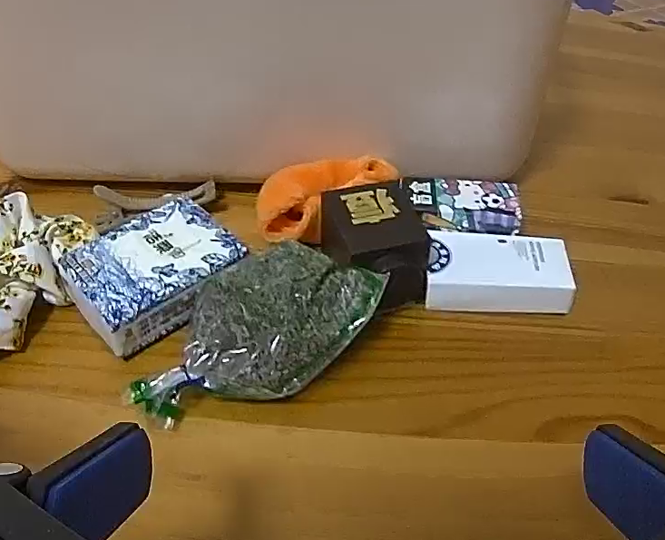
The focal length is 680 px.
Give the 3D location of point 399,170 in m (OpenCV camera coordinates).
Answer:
(0.030, -0.045, 0.301)

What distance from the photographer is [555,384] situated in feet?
0.79

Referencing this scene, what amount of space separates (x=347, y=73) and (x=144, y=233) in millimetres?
103

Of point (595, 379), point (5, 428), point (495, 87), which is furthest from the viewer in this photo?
point (495, 87)

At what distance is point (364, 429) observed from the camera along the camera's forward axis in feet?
0.74

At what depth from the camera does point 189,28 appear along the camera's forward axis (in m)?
0.25

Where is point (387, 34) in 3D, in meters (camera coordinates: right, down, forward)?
(0.021, -0.091, 0.251)

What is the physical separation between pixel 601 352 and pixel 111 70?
0.23 meters

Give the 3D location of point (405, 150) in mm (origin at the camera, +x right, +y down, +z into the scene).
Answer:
(32, -53, 293)

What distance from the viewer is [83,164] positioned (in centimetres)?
30.6

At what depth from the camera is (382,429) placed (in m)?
0.23

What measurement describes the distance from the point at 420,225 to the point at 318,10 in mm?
91

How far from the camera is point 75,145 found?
29.8 cm

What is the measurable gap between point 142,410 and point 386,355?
0.09 m

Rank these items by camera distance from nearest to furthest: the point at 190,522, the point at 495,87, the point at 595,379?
the point at 190,522 < the point at 595,379 < the point at 495,87

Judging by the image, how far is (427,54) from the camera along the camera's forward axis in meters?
0.26

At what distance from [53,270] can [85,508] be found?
0.585 ft

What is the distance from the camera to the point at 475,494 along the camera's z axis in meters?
0.21

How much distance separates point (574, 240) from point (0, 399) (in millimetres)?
255

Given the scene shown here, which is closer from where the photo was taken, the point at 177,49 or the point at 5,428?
the point at 5,428

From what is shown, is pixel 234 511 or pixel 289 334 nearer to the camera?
pixel 234 511

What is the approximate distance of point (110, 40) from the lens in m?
0.26

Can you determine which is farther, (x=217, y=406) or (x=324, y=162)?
(x=324, y=162)
